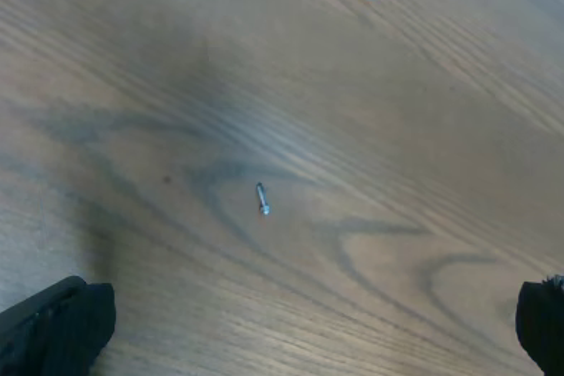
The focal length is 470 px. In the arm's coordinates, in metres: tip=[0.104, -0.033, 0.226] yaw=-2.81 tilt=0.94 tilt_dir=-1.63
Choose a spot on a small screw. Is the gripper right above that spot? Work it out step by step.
Small screw: pixel (259, 188)
Spot straight below the gripper: (137, 317)
Gap right in the picture ≈ 0.076 m
Gap up in the picture ≈ 0.094 m
Picture right, in the arm's axes = (cos(yaw), sin(yaw)) = (cos(-2.81), sin(-2.81)) = (-0.946, -0.326)
Picture up, in the arm's axes = (-sin(yaw), cos(yaw)) = (0.326, -0.946)
Move = gap right * picture right + gap up * picture up = 0.076 * (-0.946, -0.326) + 0.094 * (0.326, -0.946) = (-0.041, -0.114) m
New position = tip + move = (0.104, -0.033) + (-0.041, -0.114) = (0.063, -0.147) m
Distance to move = sqrt((-0.041)^2 + (-0.114)^2) = 0.121 m
Lined up (within 0.02 m)? 0.121 >= 0.02, so no
